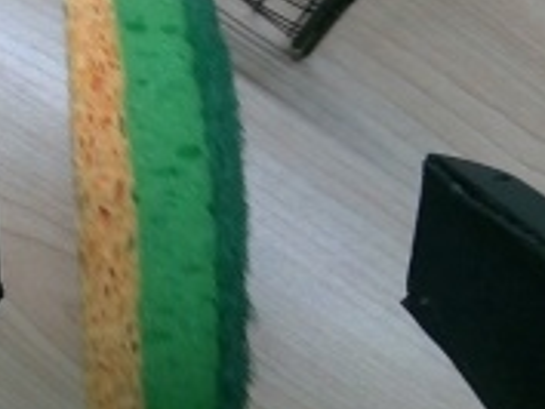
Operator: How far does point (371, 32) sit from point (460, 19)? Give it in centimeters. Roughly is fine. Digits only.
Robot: 3
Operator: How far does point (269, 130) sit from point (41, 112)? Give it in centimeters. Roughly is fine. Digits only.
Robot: 7
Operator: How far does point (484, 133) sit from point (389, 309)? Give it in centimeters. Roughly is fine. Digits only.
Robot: 6
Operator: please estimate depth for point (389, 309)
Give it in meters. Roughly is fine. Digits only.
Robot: 0.21
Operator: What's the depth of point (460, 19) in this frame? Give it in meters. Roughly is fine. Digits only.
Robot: 0.23
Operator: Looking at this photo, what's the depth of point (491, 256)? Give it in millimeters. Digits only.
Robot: 89
